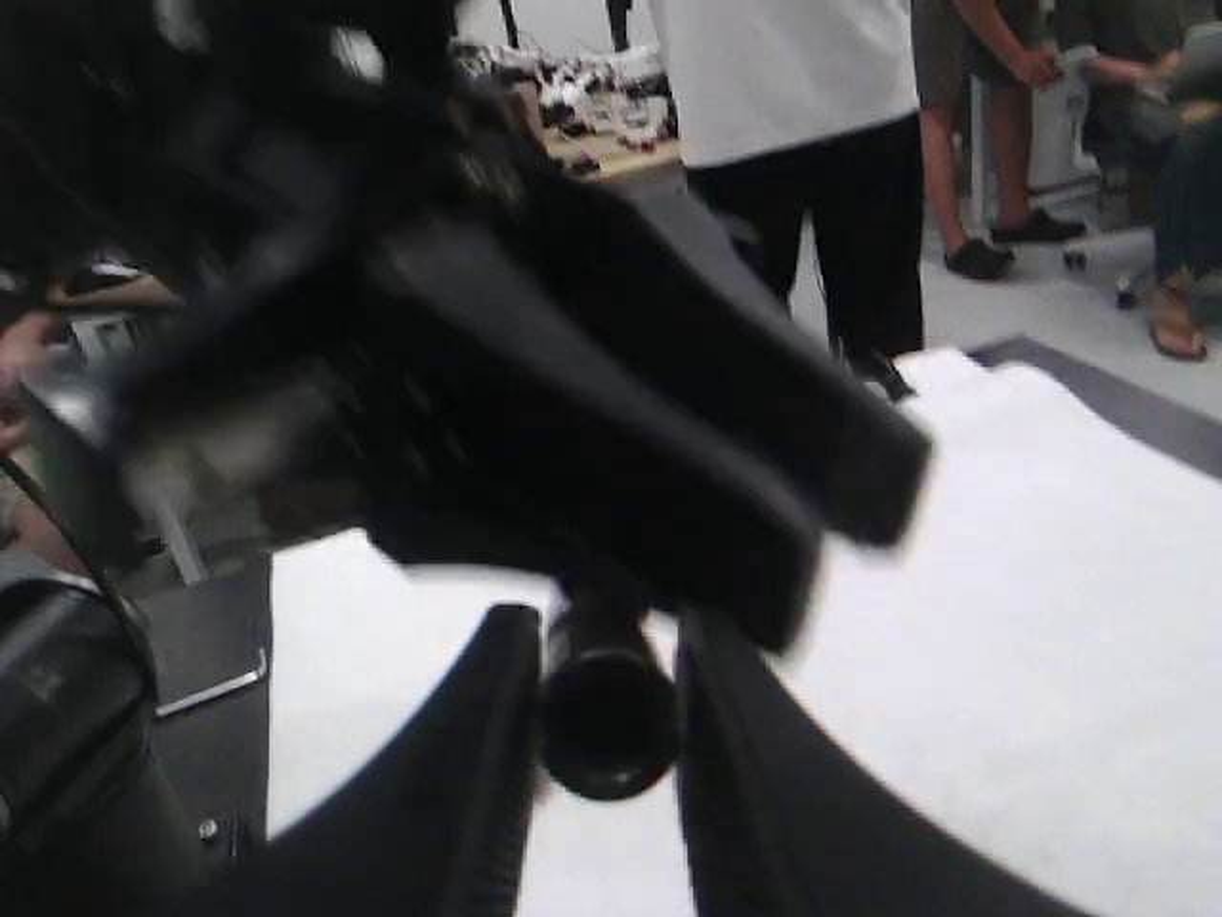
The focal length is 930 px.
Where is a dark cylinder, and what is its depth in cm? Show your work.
Position in the image: (606, 723)
Edge pixels: (541, 698), (676, 698)
Apparent size = 676 - 541 = 135 px
Real size ≈ 1.6 cm
Depth = focal length · real size / apparent size = 930 · 1.6 / 135 = 11.0 cm
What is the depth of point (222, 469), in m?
0.148
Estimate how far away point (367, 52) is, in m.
0.178
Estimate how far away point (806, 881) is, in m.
0.064
